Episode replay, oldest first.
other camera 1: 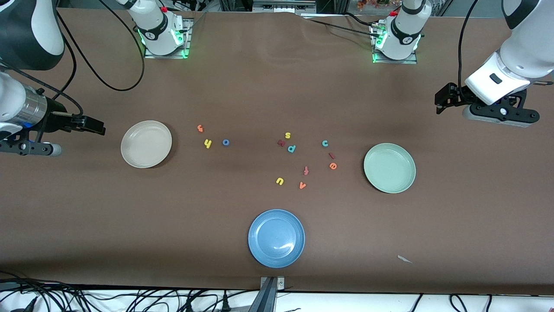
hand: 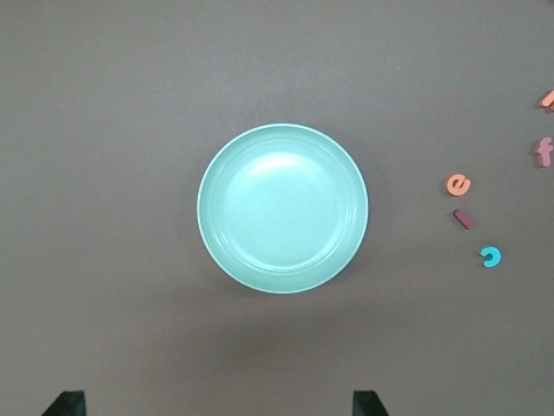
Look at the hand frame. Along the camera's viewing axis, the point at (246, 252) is 54.3 cm out.
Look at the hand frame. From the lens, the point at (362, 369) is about 56.7 cm away.
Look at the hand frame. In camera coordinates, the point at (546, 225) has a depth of 55.5 cm.
